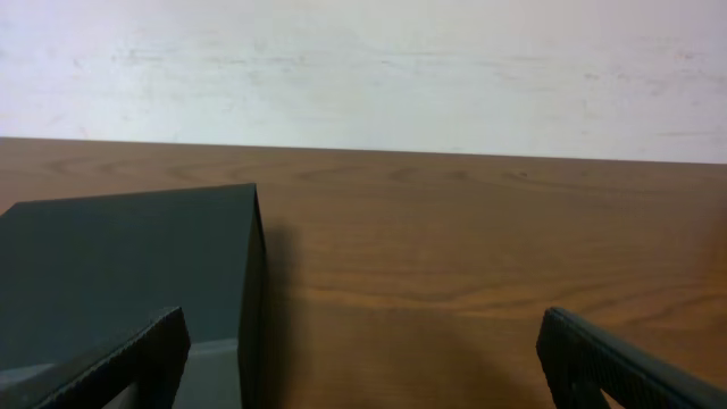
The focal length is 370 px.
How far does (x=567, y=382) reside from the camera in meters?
0.083

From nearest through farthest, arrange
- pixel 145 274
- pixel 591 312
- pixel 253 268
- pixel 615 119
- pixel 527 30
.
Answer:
pixel 145 274, pixel 253 268, pixel 591 312, pixel 527 30, pixel 615 119

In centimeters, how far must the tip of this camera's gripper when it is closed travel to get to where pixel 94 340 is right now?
17.2

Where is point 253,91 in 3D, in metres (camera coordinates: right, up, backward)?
(-0.168, 0.176, -0.581)

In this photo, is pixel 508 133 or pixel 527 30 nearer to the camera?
pixel 527 30

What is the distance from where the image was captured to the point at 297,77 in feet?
1.847

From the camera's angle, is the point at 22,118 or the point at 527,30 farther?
the point at 22,118

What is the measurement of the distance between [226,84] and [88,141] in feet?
0.940

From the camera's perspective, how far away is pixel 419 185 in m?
0.509

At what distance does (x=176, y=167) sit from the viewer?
0.551m

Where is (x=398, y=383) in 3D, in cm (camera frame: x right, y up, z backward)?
(2.7, -12.8, -26.1)

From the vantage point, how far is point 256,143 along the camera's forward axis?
0.627 m

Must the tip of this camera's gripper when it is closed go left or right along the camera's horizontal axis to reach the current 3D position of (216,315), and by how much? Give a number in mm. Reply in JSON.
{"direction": "left", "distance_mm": 81}

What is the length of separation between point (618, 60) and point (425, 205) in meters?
0.356

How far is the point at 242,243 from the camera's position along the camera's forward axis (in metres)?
0.266

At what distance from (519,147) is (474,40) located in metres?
0.185

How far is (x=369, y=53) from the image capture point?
534 millimetres

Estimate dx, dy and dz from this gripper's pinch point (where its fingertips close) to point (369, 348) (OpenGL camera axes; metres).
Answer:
(0.008, -0.078, -0.191)

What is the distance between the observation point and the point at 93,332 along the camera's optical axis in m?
0.195

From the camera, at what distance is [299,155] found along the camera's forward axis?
59.6 cm

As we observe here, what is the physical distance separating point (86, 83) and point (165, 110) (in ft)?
0.441

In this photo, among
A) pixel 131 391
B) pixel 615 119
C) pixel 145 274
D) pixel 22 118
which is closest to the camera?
pixel 131 391

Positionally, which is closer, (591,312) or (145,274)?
(145,274)

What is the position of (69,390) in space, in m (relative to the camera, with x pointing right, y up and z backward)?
(-0.047, -0.030, -0.059)

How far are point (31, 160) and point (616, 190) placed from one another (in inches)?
34.38

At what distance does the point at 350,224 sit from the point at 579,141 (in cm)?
40.9

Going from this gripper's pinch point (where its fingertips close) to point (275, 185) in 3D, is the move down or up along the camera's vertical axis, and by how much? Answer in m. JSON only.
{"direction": "up", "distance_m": 0.058}
